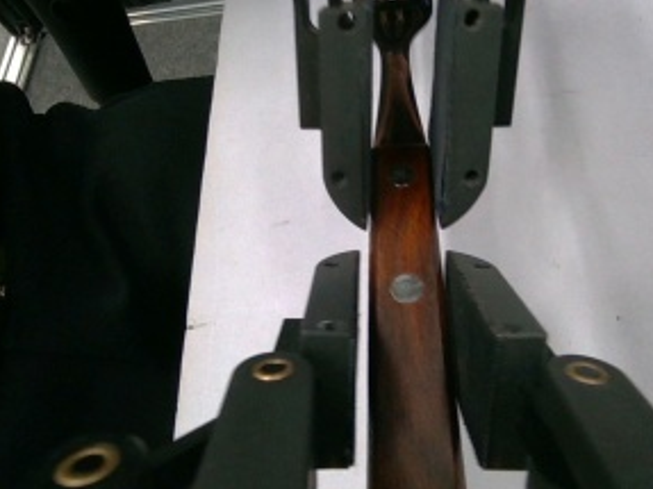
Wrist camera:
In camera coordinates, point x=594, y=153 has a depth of 15.7 cm.
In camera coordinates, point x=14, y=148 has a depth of 25.8 cm.
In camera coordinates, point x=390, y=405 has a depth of 6.8 cm.
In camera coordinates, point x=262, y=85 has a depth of 19.6 cm.
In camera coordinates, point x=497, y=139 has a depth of 16.6 cm.
